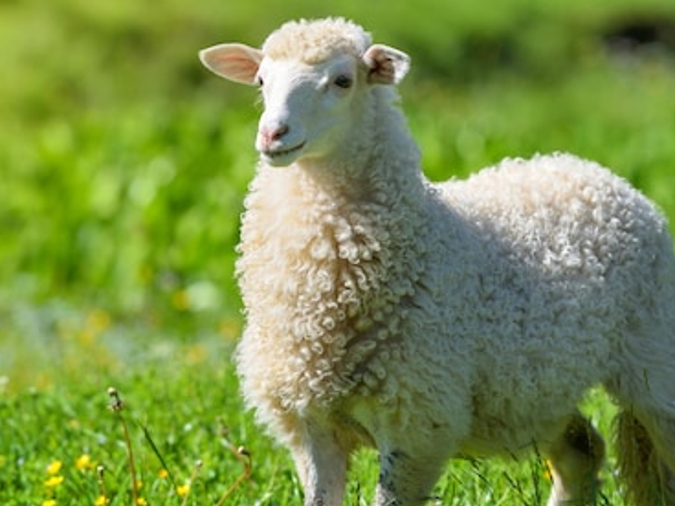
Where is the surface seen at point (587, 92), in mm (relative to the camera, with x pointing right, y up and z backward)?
(2482, 1591, -30411)

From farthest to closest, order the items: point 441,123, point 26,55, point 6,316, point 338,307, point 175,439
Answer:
point 26,55, point 441,123, point 6,316, point 175,439, point 338,307

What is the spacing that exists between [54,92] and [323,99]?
1971 centimetres

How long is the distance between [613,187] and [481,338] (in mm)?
1247

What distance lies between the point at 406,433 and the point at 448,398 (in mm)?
136

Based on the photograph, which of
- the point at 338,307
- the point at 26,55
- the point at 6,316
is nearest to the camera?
the point at 338,307

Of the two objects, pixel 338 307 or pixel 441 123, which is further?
pixel 441 123

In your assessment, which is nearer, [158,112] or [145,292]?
[145,292]

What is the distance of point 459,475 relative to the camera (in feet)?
31.5

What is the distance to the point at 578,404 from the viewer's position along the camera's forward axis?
8459 mm

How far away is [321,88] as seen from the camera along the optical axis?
7.44m

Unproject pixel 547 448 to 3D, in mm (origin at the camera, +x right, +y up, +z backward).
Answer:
(634, -589, -9246)

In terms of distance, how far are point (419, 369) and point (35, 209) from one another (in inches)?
498

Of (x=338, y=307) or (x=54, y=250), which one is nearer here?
(x=338, y=307)

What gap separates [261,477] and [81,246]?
976 cm

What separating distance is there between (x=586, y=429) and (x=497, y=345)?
1.64 meters

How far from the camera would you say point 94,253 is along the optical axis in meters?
19.0

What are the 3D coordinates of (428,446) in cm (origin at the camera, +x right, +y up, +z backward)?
(22, -48, -758)

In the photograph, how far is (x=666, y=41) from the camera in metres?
33.5

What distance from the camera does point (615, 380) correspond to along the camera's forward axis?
8693 mm

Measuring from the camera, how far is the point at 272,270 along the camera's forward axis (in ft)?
25.7

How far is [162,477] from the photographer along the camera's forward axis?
28.9 feet

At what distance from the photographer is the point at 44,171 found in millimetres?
20448
